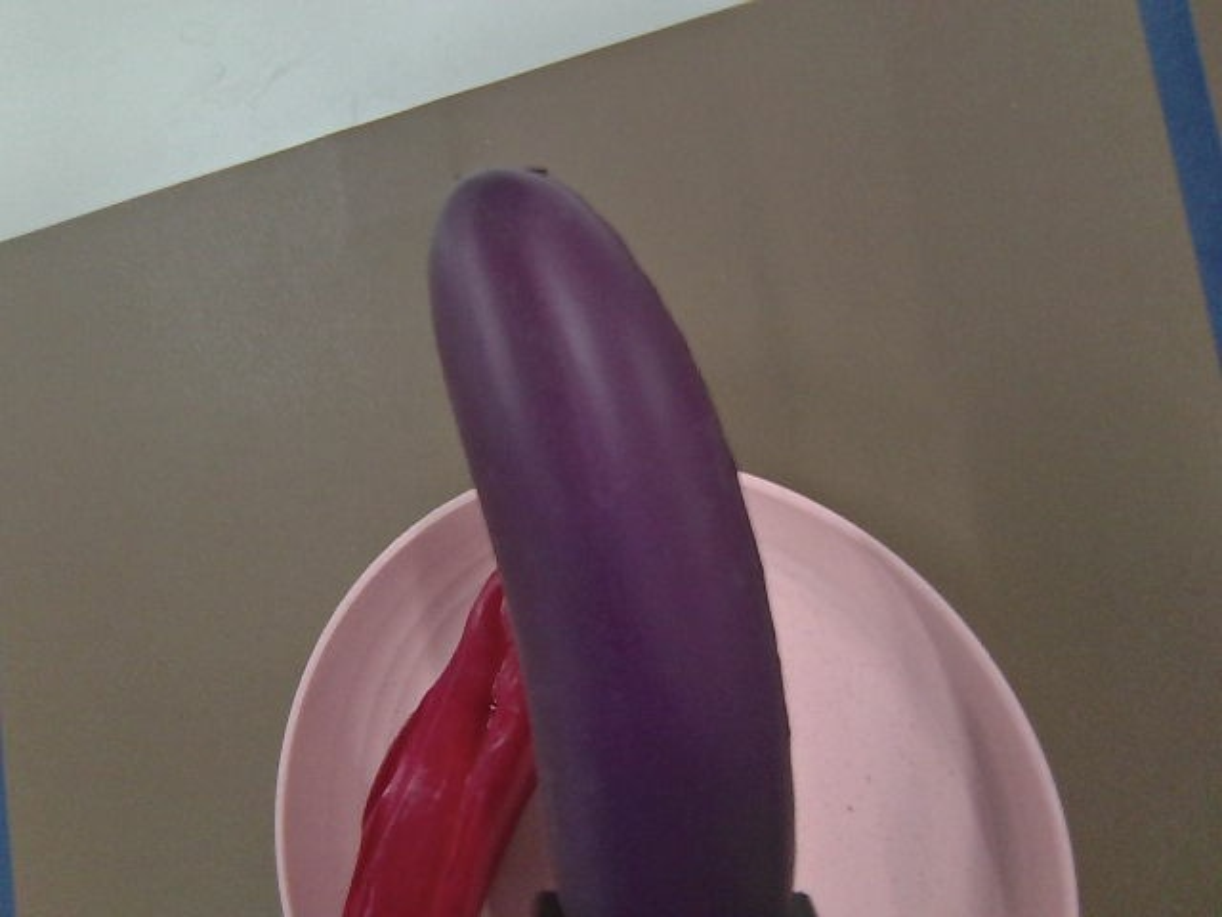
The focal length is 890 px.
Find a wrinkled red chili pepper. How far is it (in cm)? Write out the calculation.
Position in the image: (451, 788)
Endpoints: (397, 735), (529, 791)
Size in pixels = √((529 − 397)² + (791 − 735)²) = 143 px
Real size ≈ 3.8 cm
Distance = focal length × real size / size in pixels = 890 × 3.8 / 143 = 23.7 cm
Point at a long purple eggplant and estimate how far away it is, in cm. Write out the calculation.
Position in the image: (600, 459)
Endpoints: (503, 572), (748, 519)
Size in pixels = √((748 − 503)² + (572 − 519)²) = 251 px
Real size ≈ 2.9 cm
Distance = focal length × real size / size in pixels = 890 × 2.9 / 251 = 10.3 cm
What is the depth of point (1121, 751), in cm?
20.9
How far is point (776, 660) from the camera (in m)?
0.10
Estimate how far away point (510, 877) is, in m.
0.25
